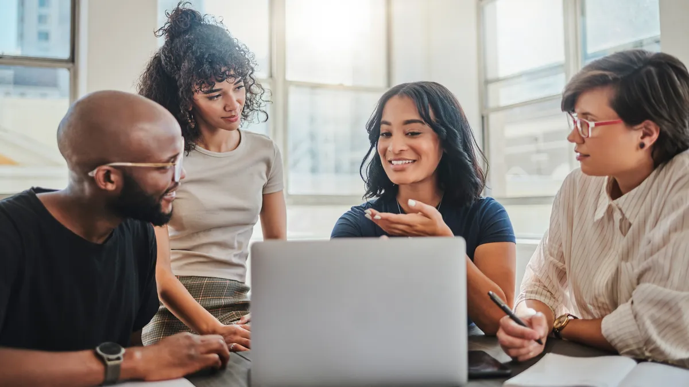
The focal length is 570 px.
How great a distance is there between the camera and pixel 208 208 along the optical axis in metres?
1.73

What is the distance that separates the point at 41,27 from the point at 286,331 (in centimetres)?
393

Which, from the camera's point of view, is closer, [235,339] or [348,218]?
[235,339]

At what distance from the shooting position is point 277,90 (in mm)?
4727

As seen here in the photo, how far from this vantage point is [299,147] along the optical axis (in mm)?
4844

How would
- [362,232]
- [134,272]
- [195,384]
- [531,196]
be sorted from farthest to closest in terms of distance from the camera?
[531,196], [362,232], [134,272], [195,384]

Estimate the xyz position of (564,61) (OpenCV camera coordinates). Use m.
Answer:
(1.63, -0.99, 4.27)

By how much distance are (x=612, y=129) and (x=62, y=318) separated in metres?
1.16

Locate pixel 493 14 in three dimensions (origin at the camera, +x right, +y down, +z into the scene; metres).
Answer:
(1.30, -1.56, 5.00)

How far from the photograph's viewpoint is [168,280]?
1533 millimetres

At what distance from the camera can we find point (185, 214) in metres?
1.71

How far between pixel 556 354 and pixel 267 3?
4193mm

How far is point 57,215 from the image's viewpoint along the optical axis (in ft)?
3.39

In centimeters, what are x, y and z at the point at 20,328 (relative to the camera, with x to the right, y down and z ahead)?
(-56, 24, 100)

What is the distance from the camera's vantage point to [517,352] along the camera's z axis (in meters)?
1.05

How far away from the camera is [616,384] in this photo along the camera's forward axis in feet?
2.87

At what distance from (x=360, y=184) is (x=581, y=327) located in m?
3.94

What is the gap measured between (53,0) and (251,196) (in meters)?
3.04

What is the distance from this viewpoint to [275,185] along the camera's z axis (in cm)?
196

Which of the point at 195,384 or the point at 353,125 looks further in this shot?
the point at 353,125

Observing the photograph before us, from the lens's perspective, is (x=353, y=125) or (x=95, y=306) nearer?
(x=95, y=306)

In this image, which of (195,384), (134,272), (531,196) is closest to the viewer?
(195,384)

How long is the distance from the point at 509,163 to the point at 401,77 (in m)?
1.23
